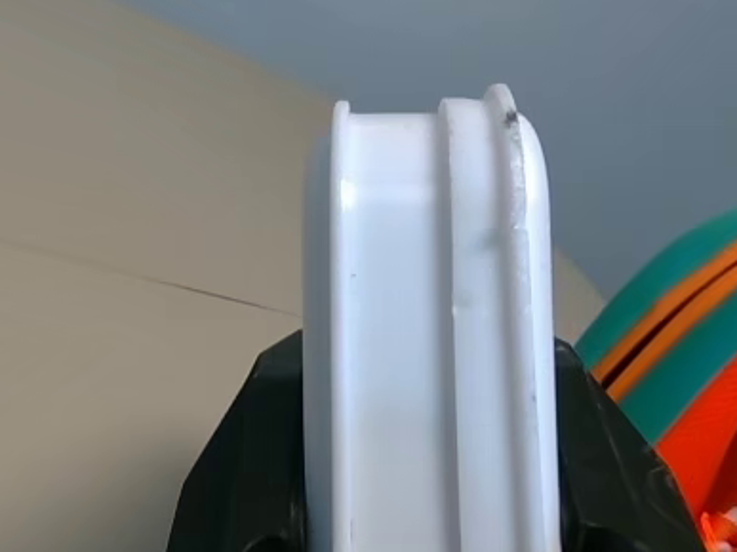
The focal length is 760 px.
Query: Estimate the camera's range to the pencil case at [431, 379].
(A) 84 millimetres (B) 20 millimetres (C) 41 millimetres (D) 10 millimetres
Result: A
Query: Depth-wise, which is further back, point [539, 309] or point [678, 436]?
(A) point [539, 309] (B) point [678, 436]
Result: B
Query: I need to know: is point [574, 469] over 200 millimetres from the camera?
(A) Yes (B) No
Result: B
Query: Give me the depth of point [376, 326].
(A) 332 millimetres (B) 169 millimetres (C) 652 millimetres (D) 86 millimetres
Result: D
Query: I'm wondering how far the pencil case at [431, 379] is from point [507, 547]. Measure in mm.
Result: 20 millimetres.
